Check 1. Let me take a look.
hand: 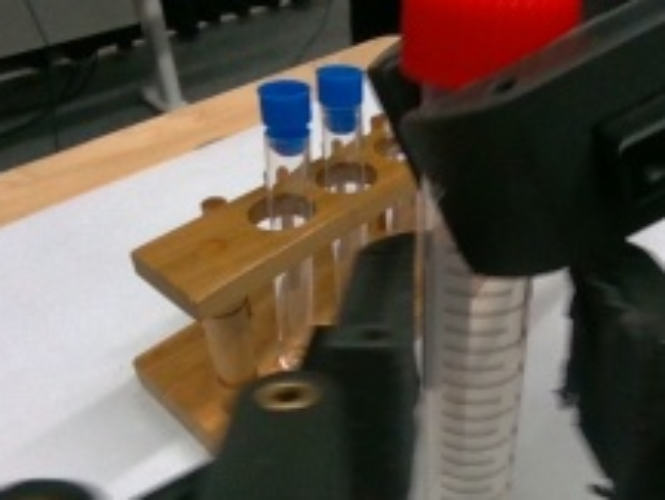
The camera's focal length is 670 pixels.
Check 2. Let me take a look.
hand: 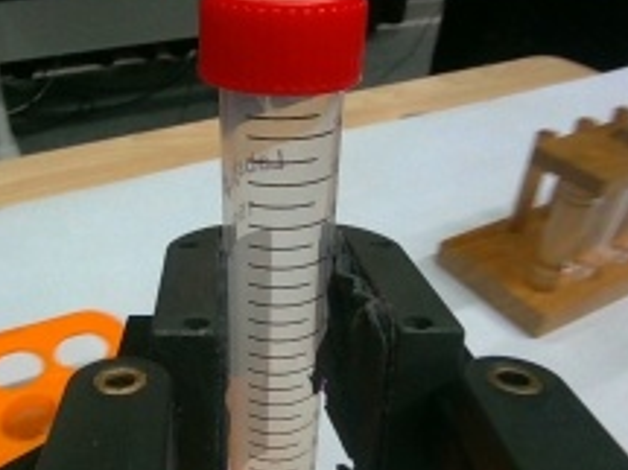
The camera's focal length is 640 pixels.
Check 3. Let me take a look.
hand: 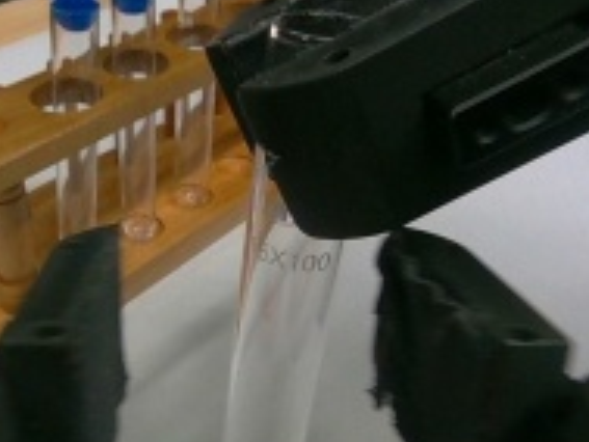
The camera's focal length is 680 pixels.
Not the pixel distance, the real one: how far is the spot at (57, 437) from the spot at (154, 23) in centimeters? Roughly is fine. 18 cm.
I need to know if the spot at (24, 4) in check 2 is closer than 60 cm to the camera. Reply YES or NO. NO.
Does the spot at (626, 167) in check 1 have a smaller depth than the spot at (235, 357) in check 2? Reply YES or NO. YES.
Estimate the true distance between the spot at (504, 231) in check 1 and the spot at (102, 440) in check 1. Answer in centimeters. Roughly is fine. 23 cm.
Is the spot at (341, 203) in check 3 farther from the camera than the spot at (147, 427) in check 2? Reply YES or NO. YES.
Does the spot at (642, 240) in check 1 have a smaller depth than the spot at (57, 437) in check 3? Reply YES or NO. NO.
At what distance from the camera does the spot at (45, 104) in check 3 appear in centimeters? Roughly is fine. 21 cm.
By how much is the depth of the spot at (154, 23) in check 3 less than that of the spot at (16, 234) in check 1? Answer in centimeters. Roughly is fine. 16 cm.
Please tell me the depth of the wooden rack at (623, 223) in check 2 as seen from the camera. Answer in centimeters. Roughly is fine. 34 cm.
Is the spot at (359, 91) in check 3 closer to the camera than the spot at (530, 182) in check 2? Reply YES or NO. YES.
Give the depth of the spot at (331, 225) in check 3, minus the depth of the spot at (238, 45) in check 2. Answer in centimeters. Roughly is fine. 2 cm.
